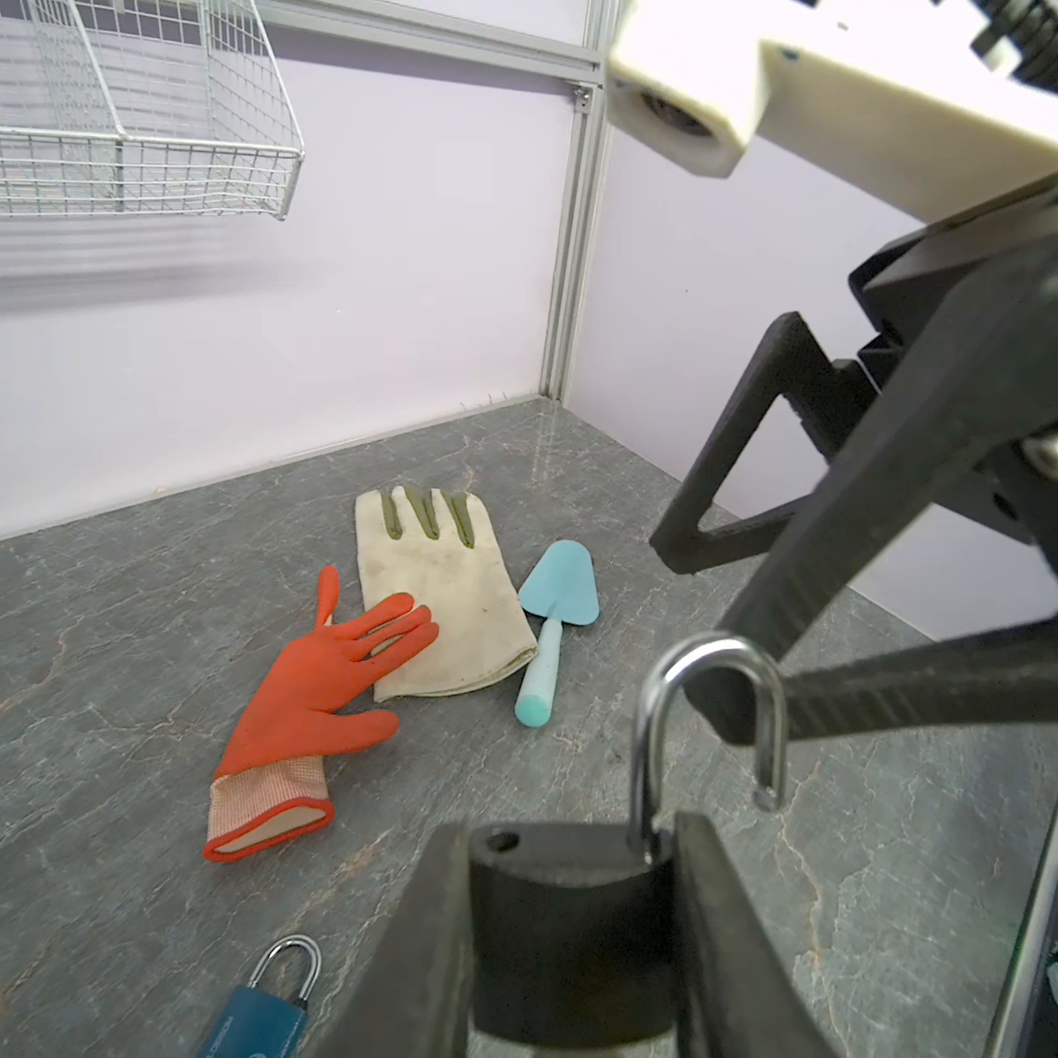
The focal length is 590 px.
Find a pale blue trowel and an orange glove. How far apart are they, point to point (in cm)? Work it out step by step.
Pale blue trowel: pixel (558, 592), depth ≈ 53.3 cm
Orange glove: pixel (270, 802), depth ≈ 34.4 cm
Difference in the image plane ≈ 19.1 cm
Depth difference = 53.3 - 34.4 = 18.9 cm
Total distance = √(difference in the image plane² + depth difference²) = √(19.1² + 18.9²) = 26.9 cm
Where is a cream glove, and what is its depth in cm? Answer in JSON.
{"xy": [428, 553], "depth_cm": 54.8}
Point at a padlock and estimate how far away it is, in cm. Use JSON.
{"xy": [569, 887], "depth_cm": 8.2}
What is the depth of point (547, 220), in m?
0.804
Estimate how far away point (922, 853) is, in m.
0.408
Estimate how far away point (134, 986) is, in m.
0.289
